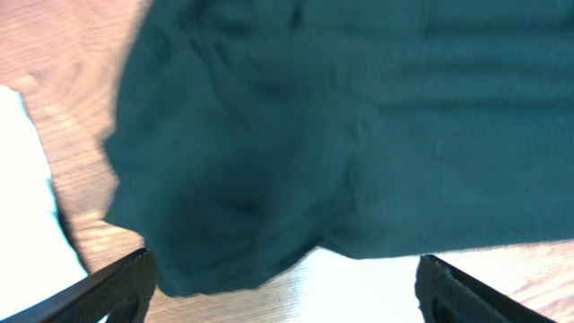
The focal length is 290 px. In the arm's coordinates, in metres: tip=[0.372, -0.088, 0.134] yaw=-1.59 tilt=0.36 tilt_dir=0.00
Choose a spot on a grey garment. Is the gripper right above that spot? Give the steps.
Grey garment: pixel (350, 126)
Going straight down, the gripper lands at: (288, 186)
Gap right in the image ≈ 0.049 m
Gap up in the image ≈ 0.049 m
Image right, in the arm's axes = (cos(yaw), sin(yaw)) = (cos(-1.59), sin(-1.59)) = (-0.019, -1.000)
Image up, in the arm's axes = (-sin(yaw), cos(yaw)) = (1.000, -0.019)
Move = gap right * image right + gap up * image up = 0.049 * (-0.019, -1.000) + 0.049 * (1.000, -0.019) = (0.048, -0.050) m
Target = tip + move = (0.372, -0.088) + (0.048, -0.050) = (0.420, -0.138) m
Distance to move = sqrt(0.048^2 + (-0.050)^2) = 0.069 m
Lined up (within 0.02 m)? 0.069 >= 0.02, so no
